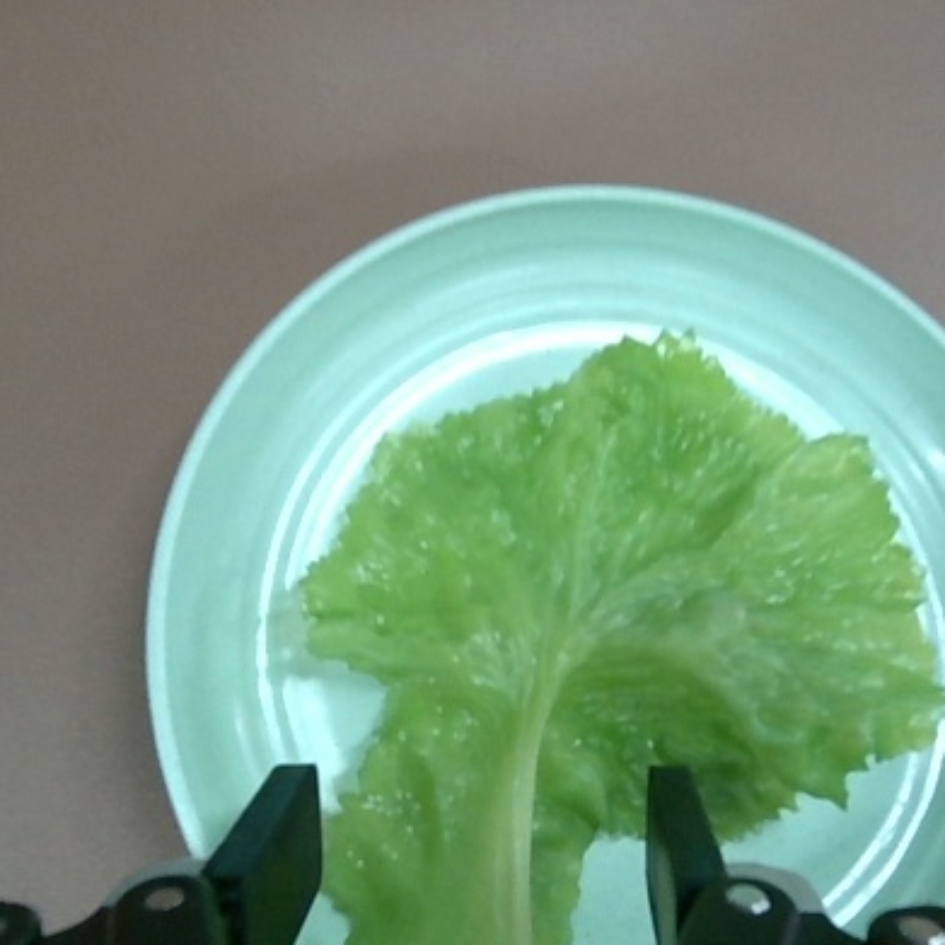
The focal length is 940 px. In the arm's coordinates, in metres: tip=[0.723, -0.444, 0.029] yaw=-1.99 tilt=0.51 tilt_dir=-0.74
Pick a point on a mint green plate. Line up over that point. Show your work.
Mint green plate: pixel (218, 583)
Spot straight below the gripper: (480, 848)
Gap right in the image ≈ -0.050 m
Gap up in the image ≈ 0.049 m
Image right, in the arm's axes = (cos(yaw), sin(yaw)) = (cos(-1.99), sin(-1.99)) = (-0.407, -0.913)
Image up, in the arm's axes = (-sin(yaw), cos(yaw)) = (0.913, -0.407)
Move = gap right × image right + gap up × image up = -0.050 × (-0.407, -0.913) + 0.049 × (0.913, -0.407) = (0.065, 0.026) m
Goal = tip + move = (0.723, -0.444) + (0.065, 0.026) = (0.788, -0.418) m
Length of the move = √(0.065² + 0.026²) = 0.070 m
Lined up before moving (within 0.02 m)? 0.070 ≥ 0.02, so no
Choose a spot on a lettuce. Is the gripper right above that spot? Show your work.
Lettuce: pixel (605, 627)
Spot straight below the gripper: (480, 848)
Gap right in the image ≈ 0.026 m
Gap up in the image ≈ 0.042 m
Image right, in the arm's axes = (cos(yaw), sin(yaw)) = (cos(-1.99), sin(-1.99)) = (-0.407, -0.913)
Image up, in the arm's axes = (-sin(yaw), cos(yaw)) = (0.913, -0.407)
Move = gap right × image right + gap up × image up = 0.026 × (-0.407, -0.913) + 0.042 × (0.913, -0.407) = (0.028, -0.041) m
Goal = tip + move = (0.723, -0.444) + (0.028, -0.041) = (0.751, -0.485) m
Length of the move = √(0.028² + (-0.041)²) = 0.050 m
Lined up (within 0.02 m)? 0.050 ≥ 0.02, so no
